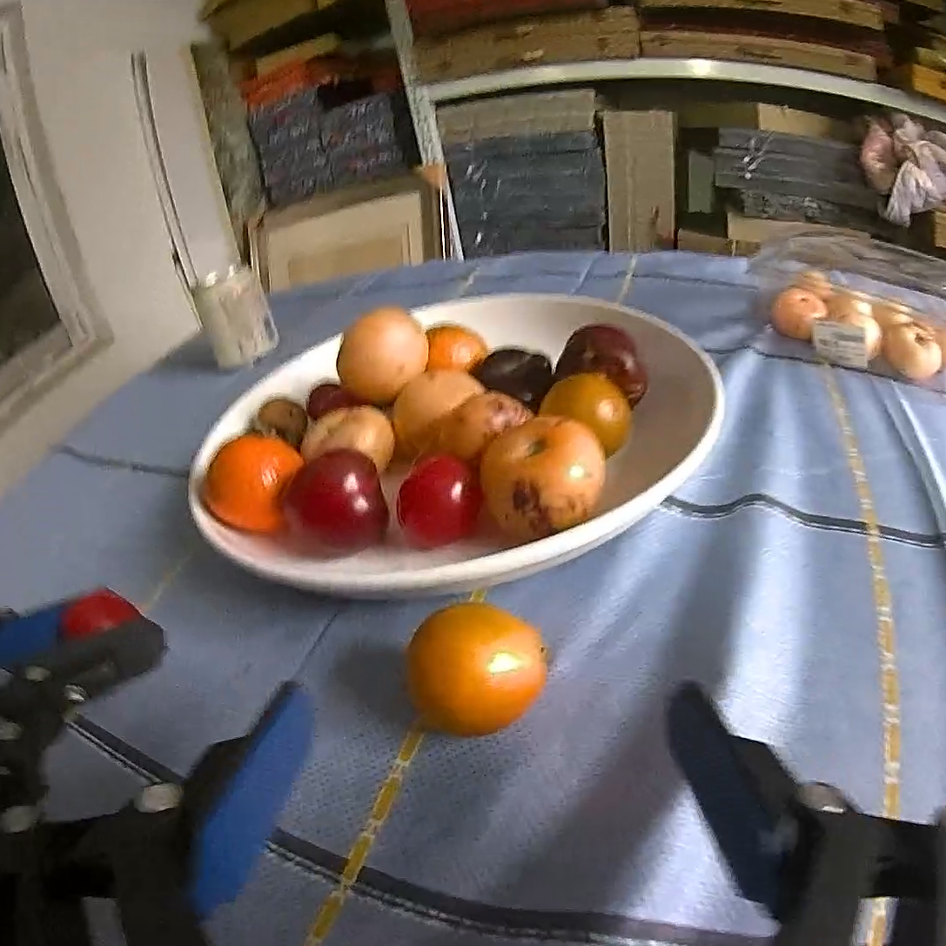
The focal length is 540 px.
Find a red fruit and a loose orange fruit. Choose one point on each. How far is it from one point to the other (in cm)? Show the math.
Red fruit: pixel (101, 613), depth ~ 14.2 cm
Loose orange fruit: pixel (477, 670), depth ~ 13.4 cm
Difference across the image ~ 12.5 cm
Depth difference = 14.2 - 13.4 = 0.8 cm
Straight-line distance = sqrt(difference across the image**2 + depth difference**2) = sqrt(12.5**2 + 0.8**2) = 12.5 cm
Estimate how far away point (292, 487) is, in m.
0.191
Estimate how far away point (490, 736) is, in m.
0.152
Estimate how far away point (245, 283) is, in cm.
39.3
